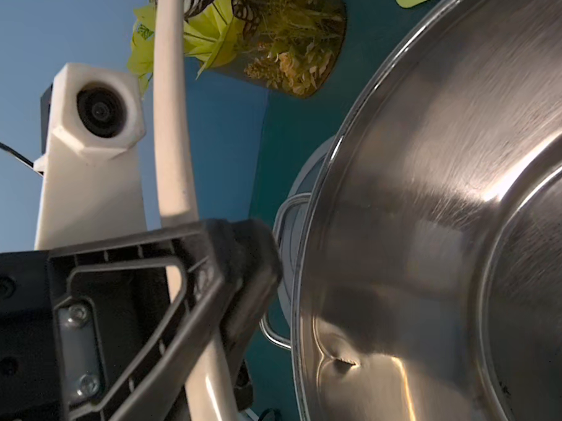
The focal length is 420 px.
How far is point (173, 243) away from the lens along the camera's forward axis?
105mm

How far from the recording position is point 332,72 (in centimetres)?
61.5

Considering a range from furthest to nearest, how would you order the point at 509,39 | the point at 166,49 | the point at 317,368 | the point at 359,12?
the point at 359,12, the point at 317,368, the point at 509,39, the point at 166,49

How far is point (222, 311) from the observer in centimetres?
9.8

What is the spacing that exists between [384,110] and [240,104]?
53.3 centimetres

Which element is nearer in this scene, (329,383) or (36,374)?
(36,374)

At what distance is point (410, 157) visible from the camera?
28.4 centimetres

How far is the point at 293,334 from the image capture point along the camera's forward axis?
0.852 feet

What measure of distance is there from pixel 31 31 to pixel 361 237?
61.0 centimetres

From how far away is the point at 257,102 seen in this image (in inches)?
30.48

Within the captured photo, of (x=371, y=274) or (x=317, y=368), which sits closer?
(x=317, y=368)

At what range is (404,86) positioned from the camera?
0.249 metres

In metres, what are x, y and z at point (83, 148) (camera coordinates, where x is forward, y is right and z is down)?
(0.145, -0.073, -0.021)

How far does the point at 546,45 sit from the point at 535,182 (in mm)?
118

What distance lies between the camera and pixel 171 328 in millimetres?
100

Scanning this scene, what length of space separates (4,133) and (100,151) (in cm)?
58.0

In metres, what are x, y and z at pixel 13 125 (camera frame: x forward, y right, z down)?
(0.600, -0.415, -0.123)

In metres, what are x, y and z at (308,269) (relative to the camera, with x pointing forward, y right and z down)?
(0.271, 0.016, 0.036)

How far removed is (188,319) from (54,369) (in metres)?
0.067

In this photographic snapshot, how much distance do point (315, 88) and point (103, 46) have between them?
349mm

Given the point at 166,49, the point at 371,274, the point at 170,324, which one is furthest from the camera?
the point at 371,274

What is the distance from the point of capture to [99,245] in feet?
0.396

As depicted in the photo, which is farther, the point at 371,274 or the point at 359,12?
the point at 359,12
